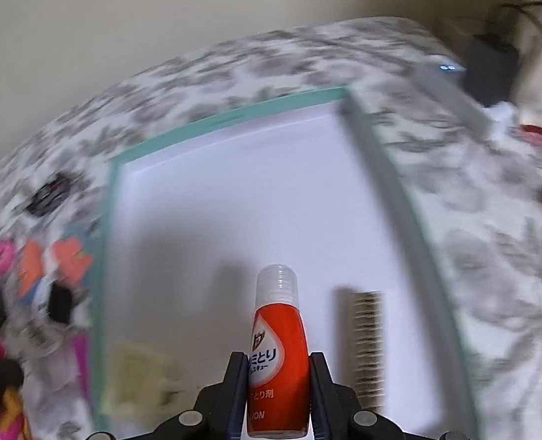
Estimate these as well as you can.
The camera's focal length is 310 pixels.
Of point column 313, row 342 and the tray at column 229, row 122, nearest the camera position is point column 313, row 342.
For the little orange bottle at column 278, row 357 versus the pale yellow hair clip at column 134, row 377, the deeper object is the pale yellow hair clip.
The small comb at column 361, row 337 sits 15.0 cm from the camera.
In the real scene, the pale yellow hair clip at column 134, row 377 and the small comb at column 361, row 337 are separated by 13.9 cm, point to point.
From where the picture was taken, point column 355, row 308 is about 16.1 cm away.
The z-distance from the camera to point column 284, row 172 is 25.0 cm.
